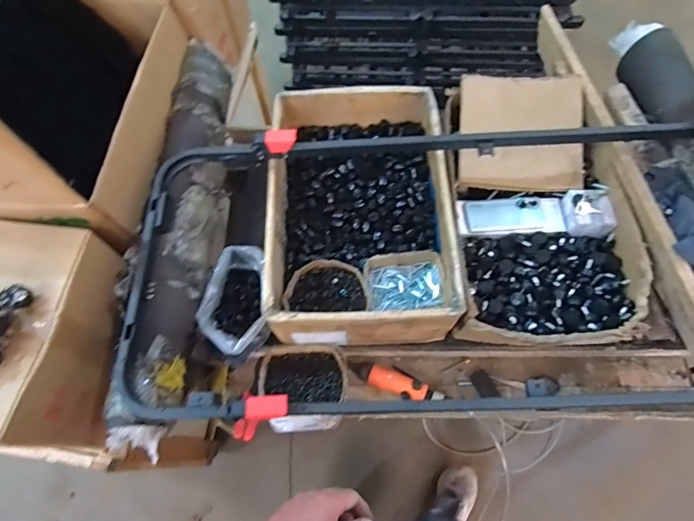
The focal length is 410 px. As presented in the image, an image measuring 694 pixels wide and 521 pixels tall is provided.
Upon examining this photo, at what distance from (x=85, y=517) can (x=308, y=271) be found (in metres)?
1.210

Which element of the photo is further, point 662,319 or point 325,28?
point 325,28

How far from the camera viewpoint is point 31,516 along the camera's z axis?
1320 mm

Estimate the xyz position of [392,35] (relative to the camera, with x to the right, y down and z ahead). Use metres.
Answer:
(0.171, -0.845, 1.538)

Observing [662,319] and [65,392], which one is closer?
[65,392]

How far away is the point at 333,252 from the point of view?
0.880 meters

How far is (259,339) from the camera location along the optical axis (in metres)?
0.791

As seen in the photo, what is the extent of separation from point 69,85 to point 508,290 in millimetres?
969

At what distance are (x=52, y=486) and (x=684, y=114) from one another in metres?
1.995

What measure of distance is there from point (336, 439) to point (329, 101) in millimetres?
1043

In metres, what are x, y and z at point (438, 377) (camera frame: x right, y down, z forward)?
(0.188, 0.243, 0.848)

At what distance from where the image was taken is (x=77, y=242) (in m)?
0.686

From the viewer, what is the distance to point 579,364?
0.847 metres

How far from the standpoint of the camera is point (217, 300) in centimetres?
78.4

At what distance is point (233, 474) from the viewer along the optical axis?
1353 millimetres

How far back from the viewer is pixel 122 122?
0.752m

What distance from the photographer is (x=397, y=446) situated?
134.4 centimetres

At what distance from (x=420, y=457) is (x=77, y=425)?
3.354ft

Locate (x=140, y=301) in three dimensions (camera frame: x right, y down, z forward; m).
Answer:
(-0.345, 0.068, 0.685)

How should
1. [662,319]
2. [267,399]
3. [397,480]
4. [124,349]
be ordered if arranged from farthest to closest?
1. [397,480]
2. [662,319]
3. [124,349]
4. [267,399]

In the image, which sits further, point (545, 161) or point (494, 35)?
point (494, 35)

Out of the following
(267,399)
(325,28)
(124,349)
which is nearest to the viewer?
(267,399)

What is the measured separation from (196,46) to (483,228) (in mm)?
778
